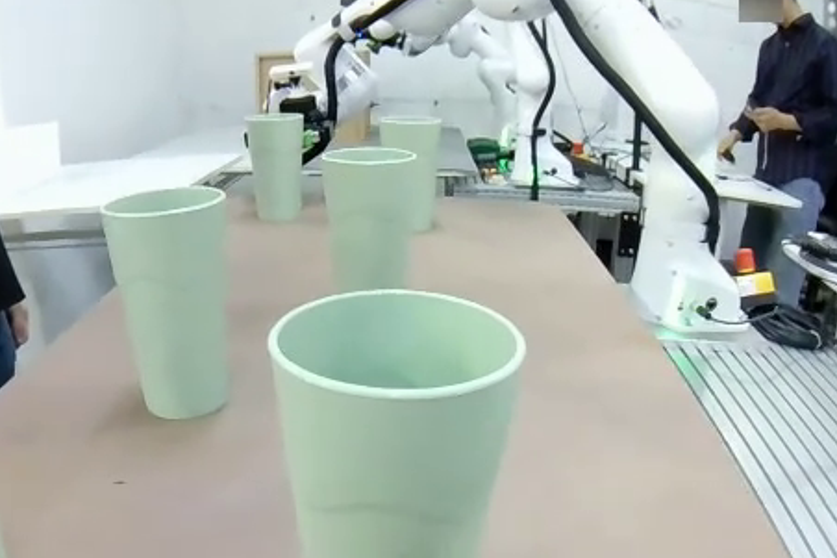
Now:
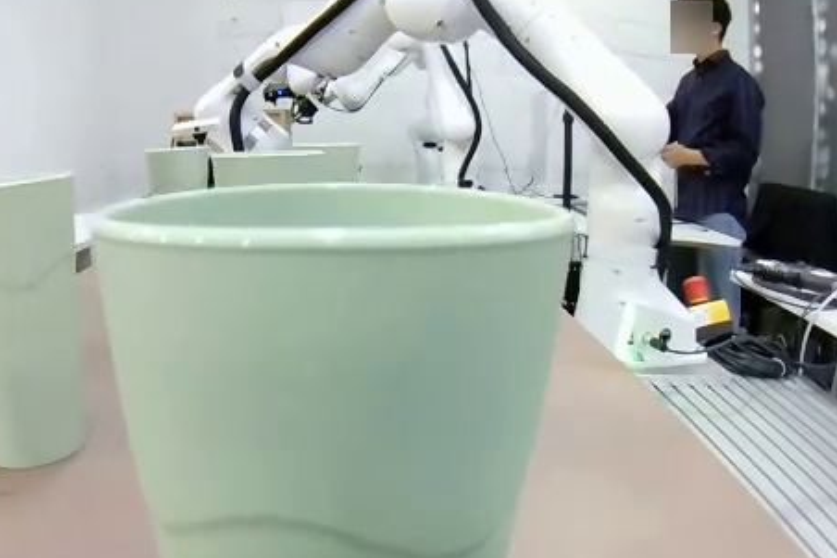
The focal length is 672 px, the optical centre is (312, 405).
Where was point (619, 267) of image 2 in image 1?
[672, 240]
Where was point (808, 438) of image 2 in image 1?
[829, 411]
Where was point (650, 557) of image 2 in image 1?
[643, 508]
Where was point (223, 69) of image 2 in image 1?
[301, 5]
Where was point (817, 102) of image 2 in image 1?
out of view
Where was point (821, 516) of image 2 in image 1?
[825, 484]
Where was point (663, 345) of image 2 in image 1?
[708, 313]
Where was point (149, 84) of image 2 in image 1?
[227, 19]
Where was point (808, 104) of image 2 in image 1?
out of view
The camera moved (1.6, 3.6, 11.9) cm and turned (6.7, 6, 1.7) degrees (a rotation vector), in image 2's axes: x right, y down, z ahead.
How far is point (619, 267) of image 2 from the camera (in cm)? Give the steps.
Match in image 1: (672, 240)
Lens distortion: too large to triangulate
Estimated depth ≈ 85.9 cm
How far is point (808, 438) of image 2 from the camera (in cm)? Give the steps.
Match in image 1: (829, 411)
Lens distortion: too large to triangulate
Estimated depth ≈ 67.1 cm
